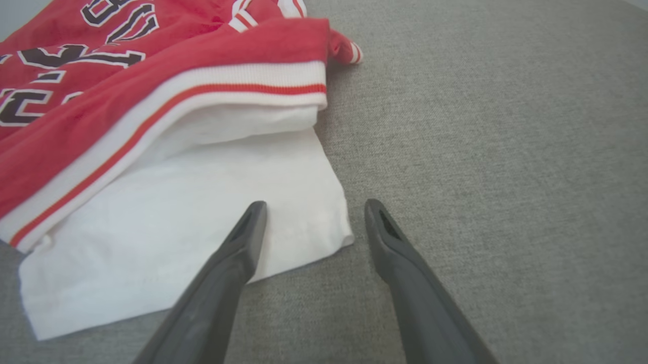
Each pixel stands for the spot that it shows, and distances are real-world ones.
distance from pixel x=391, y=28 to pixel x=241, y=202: 16.3cm
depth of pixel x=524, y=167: 11.1cm
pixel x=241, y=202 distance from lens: 11.6cm
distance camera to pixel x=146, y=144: 10.7cm
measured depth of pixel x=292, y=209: 11.3cm
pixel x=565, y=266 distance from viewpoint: 9.2cm
